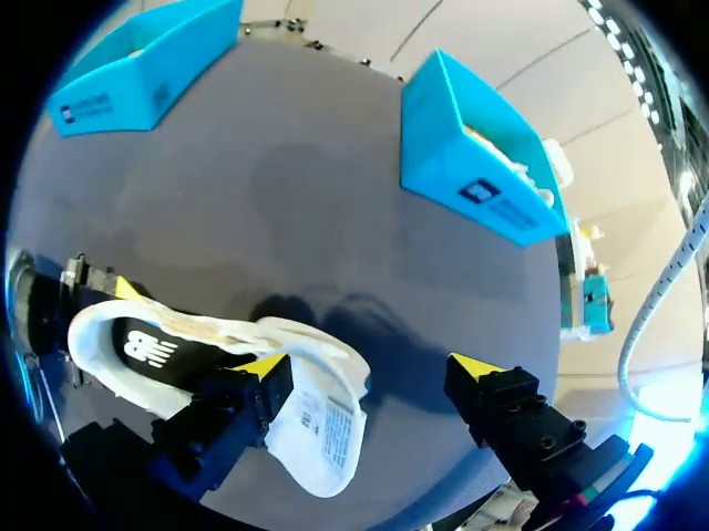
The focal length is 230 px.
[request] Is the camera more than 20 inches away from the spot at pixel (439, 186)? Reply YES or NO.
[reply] NO
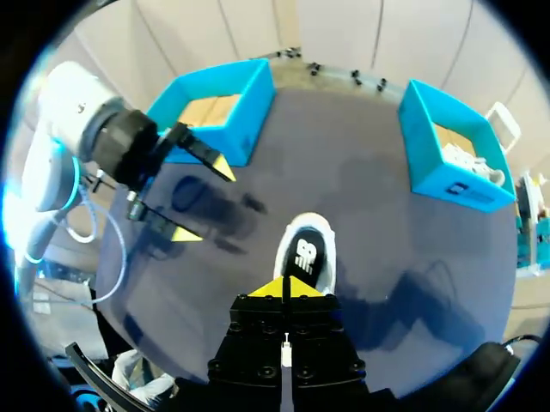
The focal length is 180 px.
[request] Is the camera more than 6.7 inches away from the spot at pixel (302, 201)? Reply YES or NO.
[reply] YES
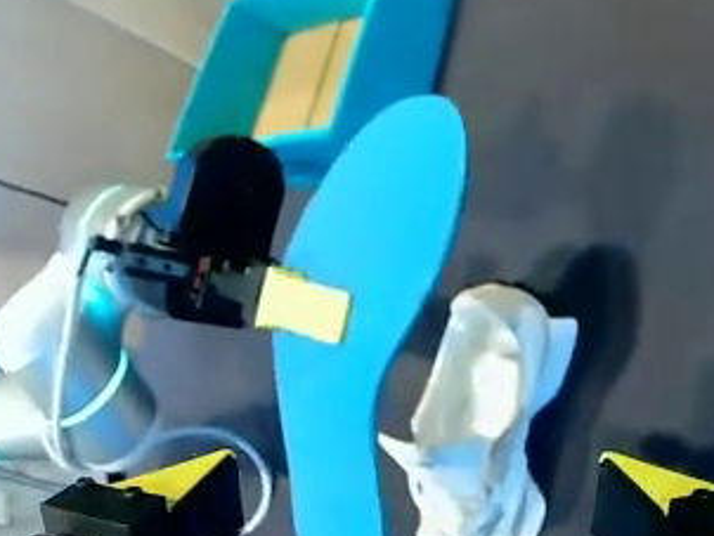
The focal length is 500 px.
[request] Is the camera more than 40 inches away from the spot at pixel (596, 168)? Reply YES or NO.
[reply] NO
